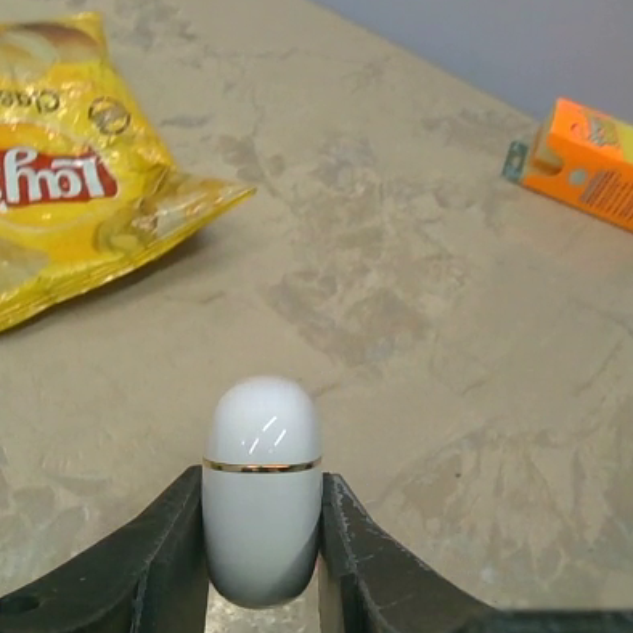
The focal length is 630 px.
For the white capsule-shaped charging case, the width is 2.3 cm.
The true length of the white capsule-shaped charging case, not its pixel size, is 4.5 cm.
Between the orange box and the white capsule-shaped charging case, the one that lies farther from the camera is the orange box.
